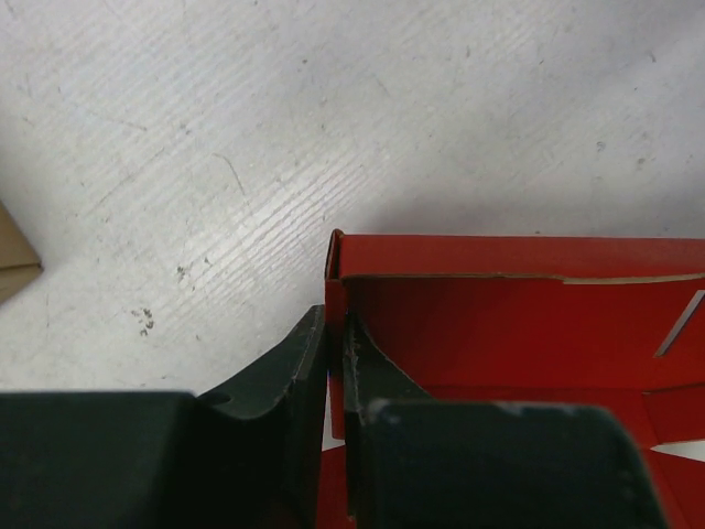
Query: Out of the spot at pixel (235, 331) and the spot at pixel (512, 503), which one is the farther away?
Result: The spot at pixel (235, 331)
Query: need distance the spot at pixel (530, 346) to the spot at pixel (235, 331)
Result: 12.1 centimeters
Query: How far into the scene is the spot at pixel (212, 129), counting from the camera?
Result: 17.2 centimeters
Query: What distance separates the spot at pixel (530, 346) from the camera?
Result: 17.2 centimeters
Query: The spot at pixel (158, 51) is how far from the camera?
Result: 16.9 centimeters
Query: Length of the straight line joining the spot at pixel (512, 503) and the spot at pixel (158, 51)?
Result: 19.4 centimeters
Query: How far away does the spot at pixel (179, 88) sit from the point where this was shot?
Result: 17.0 centimeters
